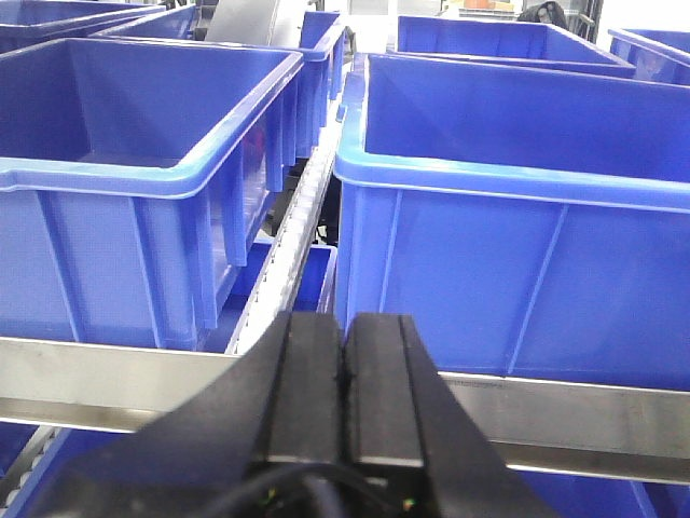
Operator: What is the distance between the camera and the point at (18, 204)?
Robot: Around 34.2 centimeters.
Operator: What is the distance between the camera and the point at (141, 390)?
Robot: Around 42.5 centimeters.
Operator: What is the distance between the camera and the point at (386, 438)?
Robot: Around 7.9 centimeters.
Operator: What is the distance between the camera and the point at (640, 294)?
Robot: Around 35.7 centimeters.
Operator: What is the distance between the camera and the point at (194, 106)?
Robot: Around 75.9 centimeters.
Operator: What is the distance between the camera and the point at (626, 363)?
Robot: Around 38.8 centimeters.
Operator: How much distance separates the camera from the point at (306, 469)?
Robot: Looks like 7.4 centimeters.
